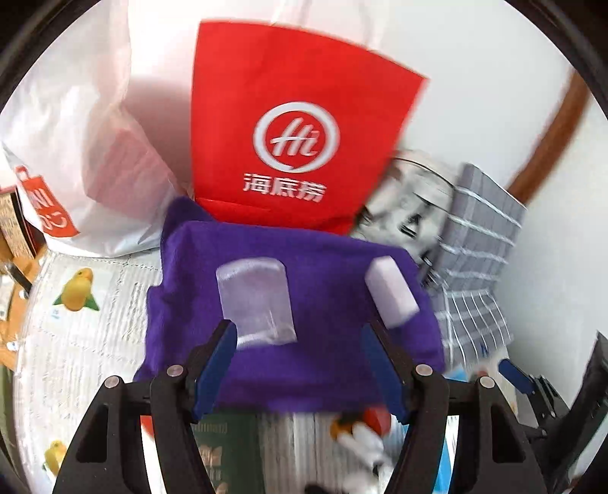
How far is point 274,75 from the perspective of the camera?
0.16 m

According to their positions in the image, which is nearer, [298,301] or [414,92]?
[414,92]

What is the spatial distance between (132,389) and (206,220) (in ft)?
0.83

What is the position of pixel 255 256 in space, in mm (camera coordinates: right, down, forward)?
(-56, -10, 293)

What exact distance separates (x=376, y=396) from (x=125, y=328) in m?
0.30

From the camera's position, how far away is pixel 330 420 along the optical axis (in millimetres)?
216

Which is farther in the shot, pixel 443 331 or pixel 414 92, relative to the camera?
pixel 443 331

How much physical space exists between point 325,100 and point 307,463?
36.7 centimetres

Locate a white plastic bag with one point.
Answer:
[76,151]

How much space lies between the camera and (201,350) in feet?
0.28

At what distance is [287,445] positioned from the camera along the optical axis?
0.19 m

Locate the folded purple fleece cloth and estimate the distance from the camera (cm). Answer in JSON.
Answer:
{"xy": [329, 310], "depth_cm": 29.0}

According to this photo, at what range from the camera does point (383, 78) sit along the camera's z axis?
16.1cm

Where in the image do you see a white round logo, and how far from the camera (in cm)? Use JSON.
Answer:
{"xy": [292, 144], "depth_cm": 22.0}

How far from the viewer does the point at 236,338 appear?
4.42 inches

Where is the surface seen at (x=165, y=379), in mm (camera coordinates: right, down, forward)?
(-48, 41, 65)

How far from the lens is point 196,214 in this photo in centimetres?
27.9

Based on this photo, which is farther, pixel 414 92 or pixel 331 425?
pixel 331 425

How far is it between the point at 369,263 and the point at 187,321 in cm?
25.9

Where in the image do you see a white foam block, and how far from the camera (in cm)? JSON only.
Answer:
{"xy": [391, 290], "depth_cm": 26.8}

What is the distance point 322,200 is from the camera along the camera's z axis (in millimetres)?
288
